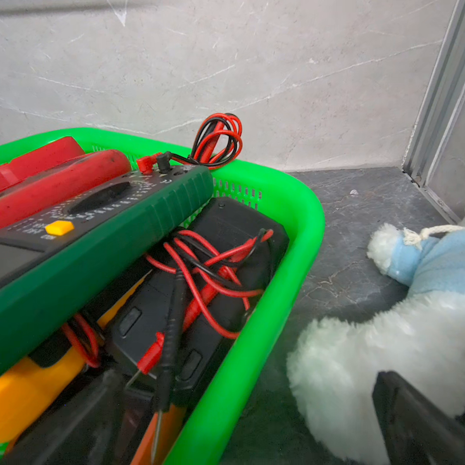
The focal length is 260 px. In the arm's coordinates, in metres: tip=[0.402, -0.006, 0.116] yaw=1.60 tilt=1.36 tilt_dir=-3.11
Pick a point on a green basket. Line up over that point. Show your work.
Green basket: at (264, 188)
Where the gripper would land: (257, 397)
Error right in the image ≈ 0.007 m
Error up in the image ≈ 0.163 m
Image right, in the arm's axes = (cos(yaw), sin(yaw)) = (cos(1.60), sin(1.60)) = (-0.029, 1.000)
Image up, in the arm's axes = (-sin(yaw), cos(yaw)) = (-1.000, -0.029)
Move = error right · image right + error up · image up = 0.007 · (-0.029, 1.000) + 0.163 · (-1.000, -0.029) = (-0.163, 0.002) m
Goal = tip + move = (0.402, -0.006) + (-0.163, 0.002) = (0.239, -0.004) m
Distance to move = √((-0.163)² + 0.002²) = 0.163 m
Lined up before the move (within 0.02 m)? 0.163 ≥ 0.02, so no
